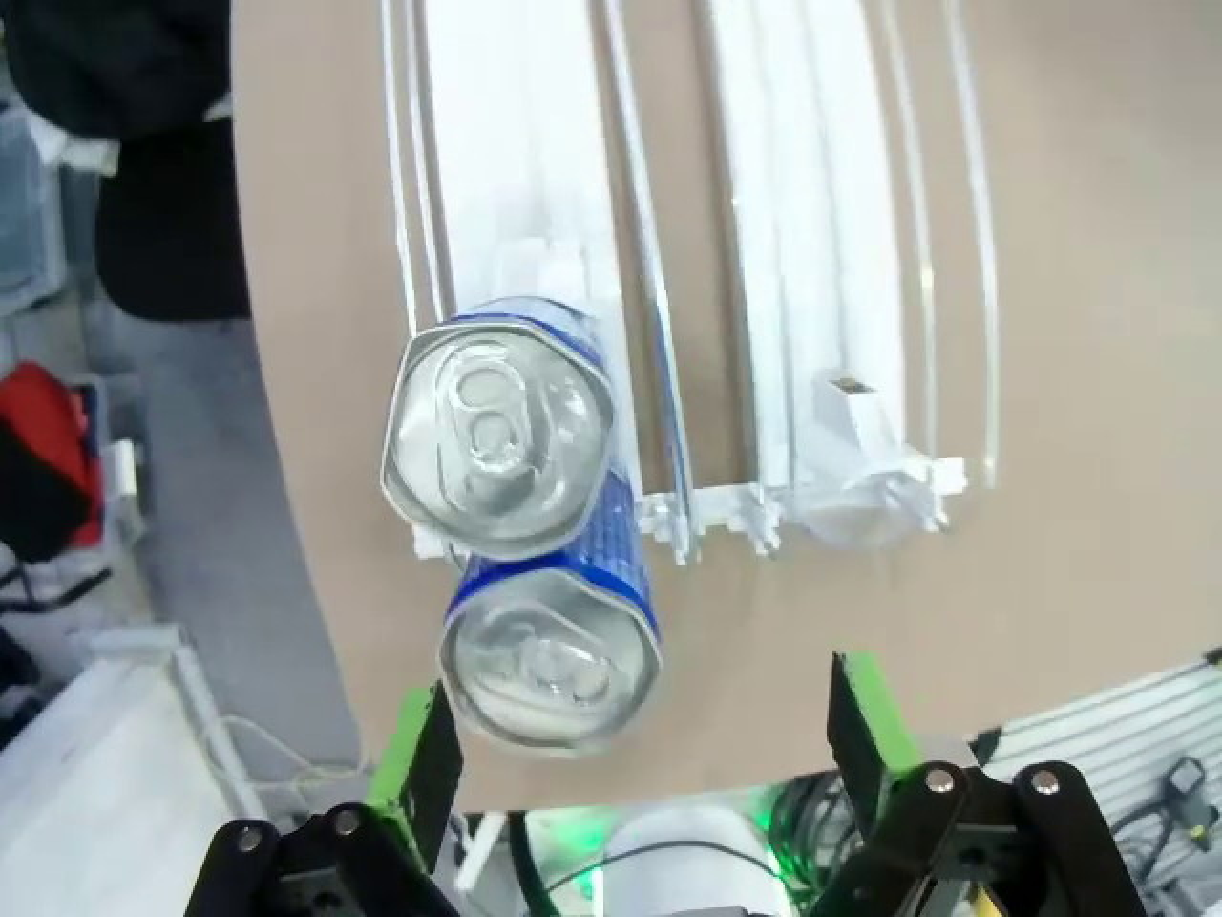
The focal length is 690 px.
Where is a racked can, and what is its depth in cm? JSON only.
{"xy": [503, 405], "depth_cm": 14.0}
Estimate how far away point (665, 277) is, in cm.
26.8
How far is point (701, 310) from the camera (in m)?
0.27
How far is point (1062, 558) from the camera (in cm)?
31.1
